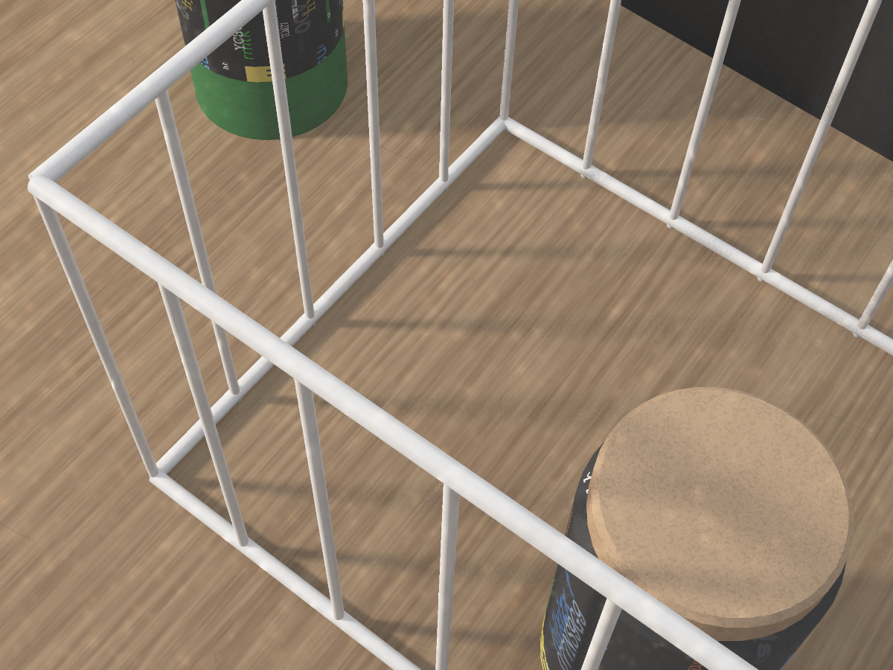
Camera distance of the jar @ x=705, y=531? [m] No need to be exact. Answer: 0.35 m
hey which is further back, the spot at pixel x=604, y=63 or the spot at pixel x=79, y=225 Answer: the spot at pixel x=604, y=63
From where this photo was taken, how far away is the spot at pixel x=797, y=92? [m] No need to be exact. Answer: 0.62 m
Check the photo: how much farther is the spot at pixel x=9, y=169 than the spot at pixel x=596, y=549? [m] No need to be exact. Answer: 0.24 m
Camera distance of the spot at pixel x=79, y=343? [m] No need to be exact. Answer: 0.54 m
